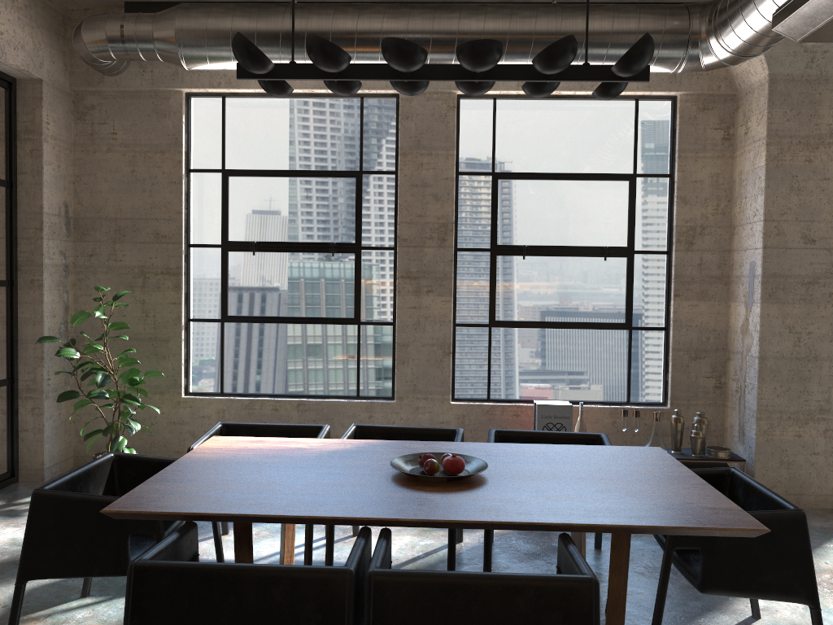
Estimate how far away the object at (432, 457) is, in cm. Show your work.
Edges: (429, 452), (429, 474)
Real size ≈ 9.9 cm
Apparent size = 474 - 452 = 22 px
Focal length ≈ 720 px
Distance = focal length · real size / apparent size = 720 · 9.9 / 22 = 324.0 cm
